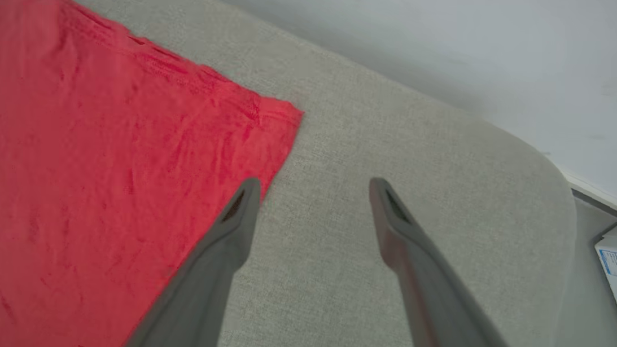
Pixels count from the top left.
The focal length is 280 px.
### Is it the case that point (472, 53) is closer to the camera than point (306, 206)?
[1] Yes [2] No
[2] No

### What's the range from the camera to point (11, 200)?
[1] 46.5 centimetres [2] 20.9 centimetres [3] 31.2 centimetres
[2] 20.9 centimetres

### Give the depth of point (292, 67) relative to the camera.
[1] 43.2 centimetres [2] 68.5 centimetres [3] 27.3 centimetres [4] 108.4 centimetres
[3] 27.3 centimetres

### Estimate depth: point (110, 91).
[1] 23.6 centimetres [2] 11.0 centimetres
[1] 23.6 centimetres

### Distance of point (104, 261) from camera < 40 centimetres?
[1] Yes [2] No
[1] Yes

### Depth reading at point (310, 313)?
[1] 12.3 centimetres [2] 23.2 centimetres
[2] 23.2 centimetres

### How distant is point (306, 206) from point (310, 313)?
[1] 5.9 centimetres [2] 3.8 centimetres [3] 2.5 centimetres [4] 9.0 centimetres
[4] 9.0 centimetres

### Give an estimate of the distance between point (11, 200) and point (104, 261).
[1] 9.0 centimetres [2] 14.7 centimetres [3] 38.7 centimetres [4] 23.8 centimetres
[1] 9.0 centimetres

